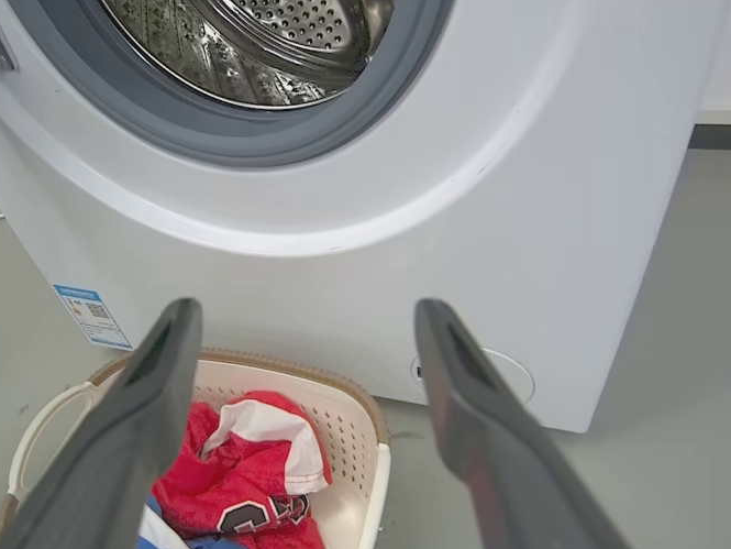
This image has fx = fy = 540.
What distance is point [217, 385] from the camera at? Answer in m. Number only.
0.531
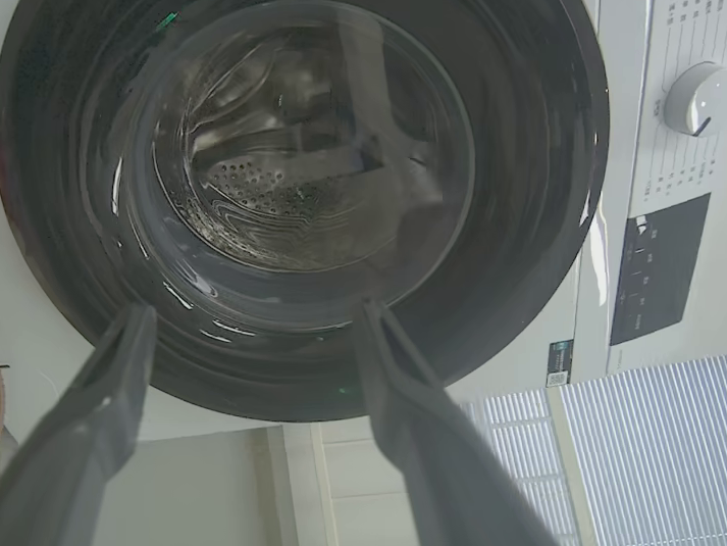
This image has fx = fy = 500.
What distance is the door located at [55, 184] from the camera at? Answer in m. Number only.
0.390
